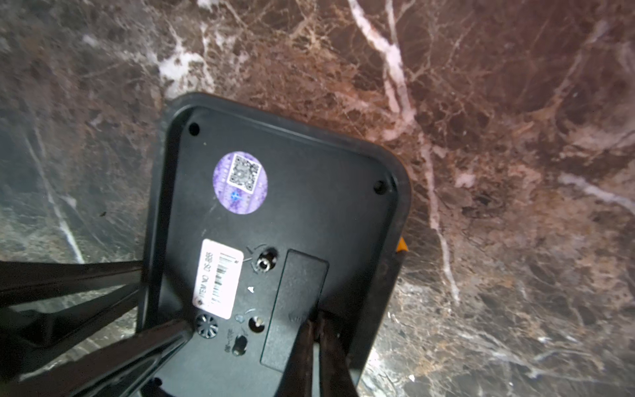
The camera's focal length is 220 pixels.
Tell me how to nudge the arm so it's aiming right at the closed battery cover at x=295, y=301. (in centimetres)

The alignment correction needed for the closed battery cover in the gripper's frame is 0.9 centimeters left and 1.1 centimeters up.

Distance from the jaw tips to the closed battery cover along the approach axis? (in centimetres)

For the fingertips to be even with the closed battery cover, the arm must advance 0.5 centimeters.

